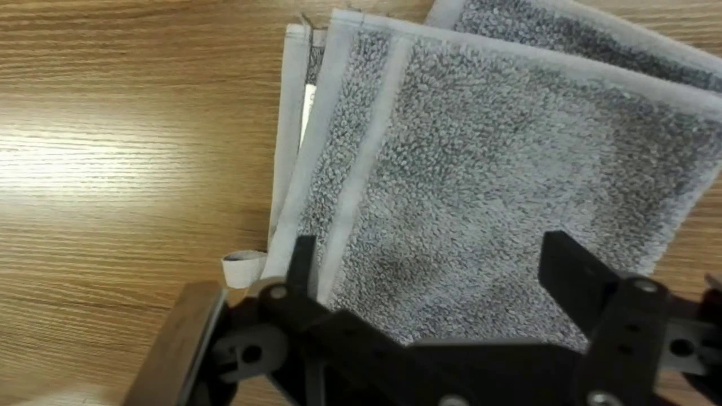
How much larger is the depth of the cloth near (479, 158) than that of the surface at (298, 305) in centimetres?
9.6 centimetres.
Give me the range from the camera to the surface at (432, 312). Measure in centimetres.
23.0 centimetres.
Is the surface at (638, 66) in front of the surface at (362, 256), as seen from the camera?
Yep.
